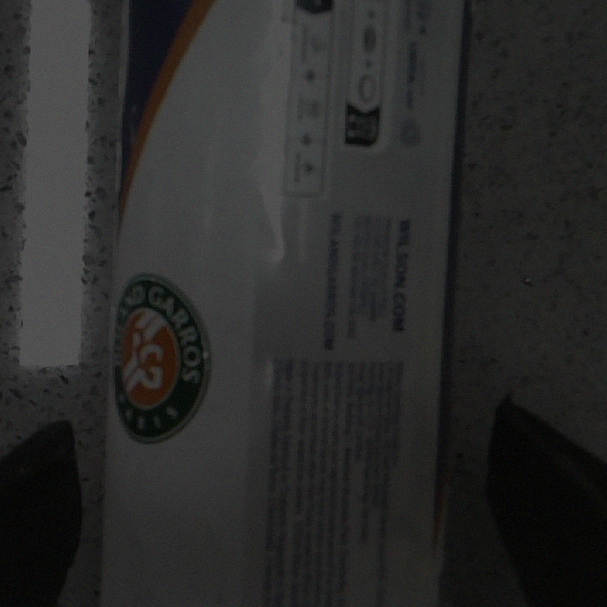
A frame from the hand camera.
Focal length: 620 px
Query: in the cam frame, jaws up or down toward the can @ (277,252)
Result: Up.
